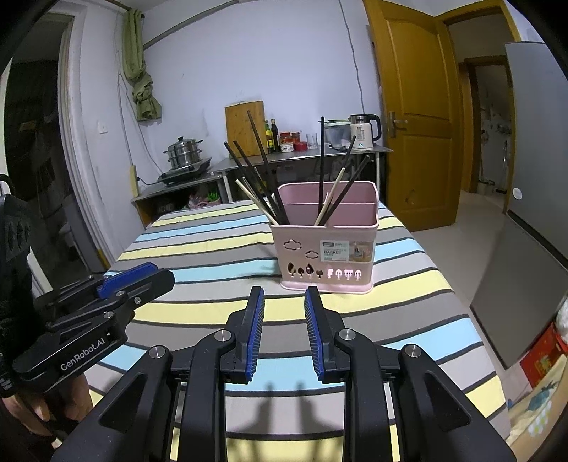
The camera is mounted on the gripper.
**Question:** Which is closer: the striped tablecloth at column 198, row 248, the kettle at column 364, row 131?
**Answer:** The striped tablecloth is nearer the lens.

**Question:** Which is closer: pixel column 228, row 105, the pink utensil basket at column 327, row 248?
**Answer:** The pink utensil basket at column 327, row 248 is nearer the lens.

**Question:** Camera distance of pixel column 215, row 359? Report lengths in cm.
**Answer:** I'd estimate 6.6 cm.

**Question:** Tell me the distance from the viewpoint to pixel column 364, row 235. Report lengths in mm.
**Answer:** It's roughly 258 mm from the lens.

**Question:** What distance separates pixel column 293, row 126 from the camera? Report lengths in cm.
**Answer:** Close to 157.0 cm.

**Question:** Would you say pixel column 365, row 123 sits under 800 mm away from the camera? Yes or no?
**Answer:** No.

